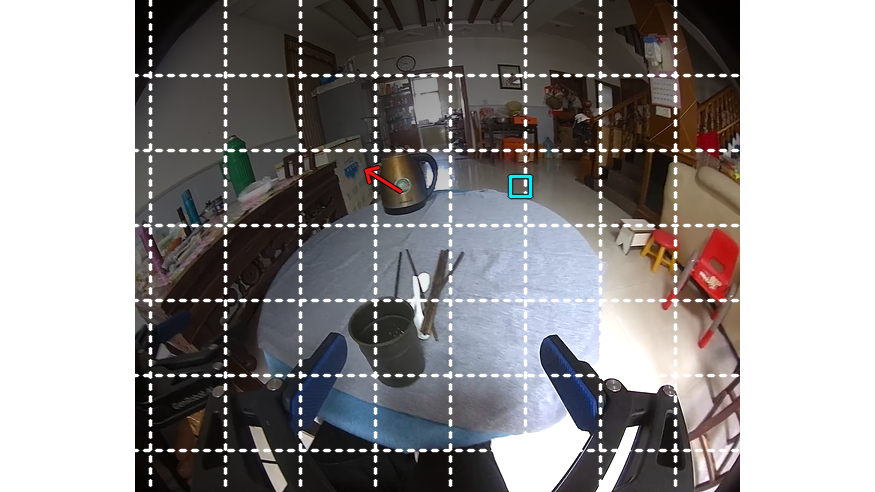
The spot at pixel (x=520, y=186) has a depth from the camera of 2.75 meters.
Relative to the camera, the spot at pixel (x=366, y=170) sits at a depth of 2.85 meters.
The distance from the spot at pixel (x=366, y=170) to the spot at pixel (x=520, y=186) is 2.06 meters.
